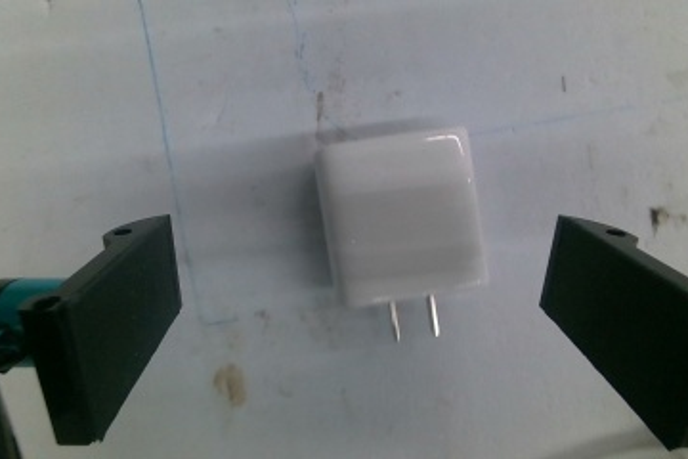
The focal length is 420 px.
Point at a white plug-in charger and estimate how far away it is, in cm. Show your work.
Position in the image: (394, 178)
Endpoints: (330, 246), (477, 226)
Size in the image = sqrt((477 - 330)^2 + (246 - 226)^2) = 148 px
Real size: about 4.8 cm
Distance = focal length * real size / size in the image = 420 * 4.8 / 148 = 13.6 cm
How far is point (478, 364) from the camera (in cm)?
14.7
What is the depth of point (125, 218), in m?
0.149
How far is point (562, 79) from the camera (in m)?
0.145
